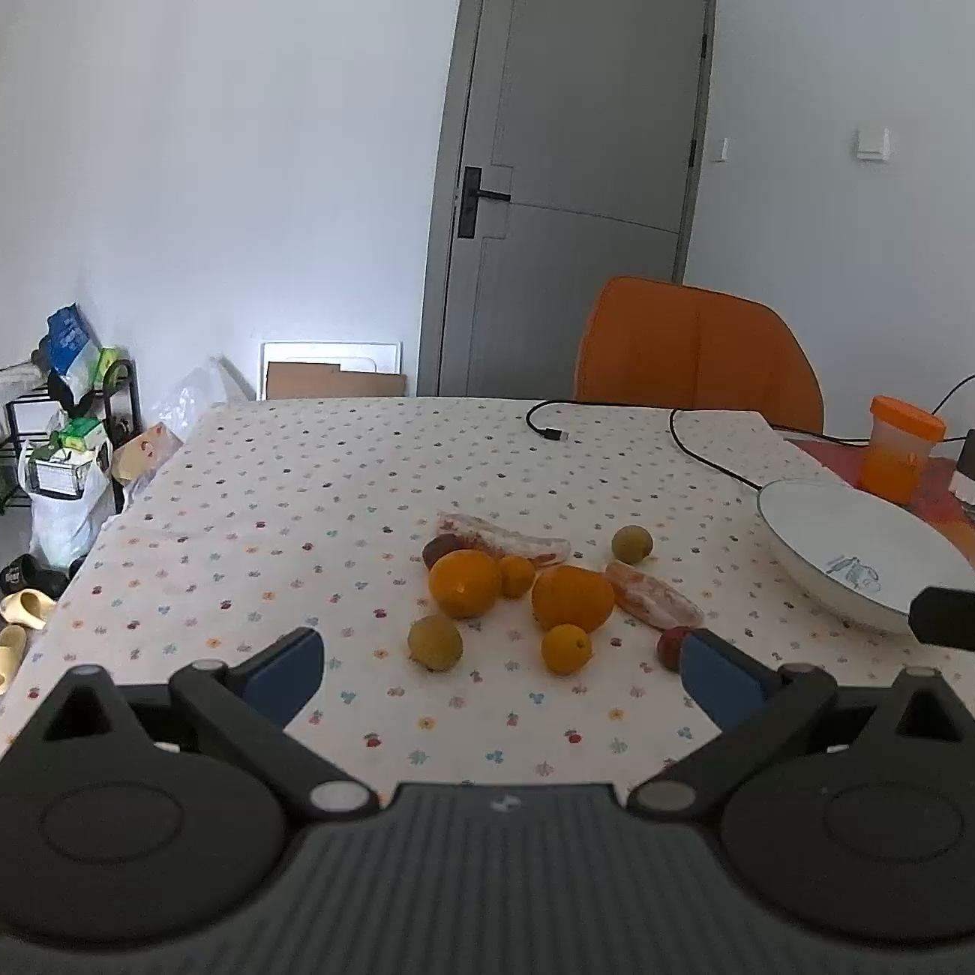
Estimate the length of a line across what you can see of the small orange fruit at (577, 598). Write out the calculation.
Actual size ≈ 4.4 cm
Opposite edges: (531, 596), (614, 600)
Size in the image = √((614 − 531)² + (600 − 596)²) = 83 px
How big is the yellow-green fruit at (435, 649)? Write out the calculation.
Actual size ≈ 2.7 cm
Opposite edges: (435, 615), (435, 670)
Size in the image = 670 − 615 = 55 px
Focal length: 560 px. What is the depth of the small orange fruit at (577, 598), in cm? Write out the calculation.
Distance from the camera = focal length × actual size / size in the image = 560 × 4.4 / 83 = 29.7 cm
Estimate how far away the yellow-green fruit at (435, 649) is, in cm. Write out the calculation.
Distance from the camera = focal length × actual size / size in the image = 560 × 2.7 / 55 = 27.5 cm
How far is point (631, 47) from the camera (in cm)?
137.8
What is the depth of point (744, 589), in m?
0.356
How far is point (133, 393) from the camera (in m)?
1.578
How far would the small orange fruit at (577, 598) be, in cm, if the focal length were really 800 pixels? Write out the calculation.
Distance from the camera = focal length × actual size / size in the image = 800 × 4.4 / 83 = 42.4 cm
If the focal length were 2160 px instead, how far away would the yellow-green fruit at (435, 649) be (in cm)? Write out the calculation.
Distance from the camera = focal length × actual size / size in the image = 2160 × 2.7 / 55 = 106.0 cm
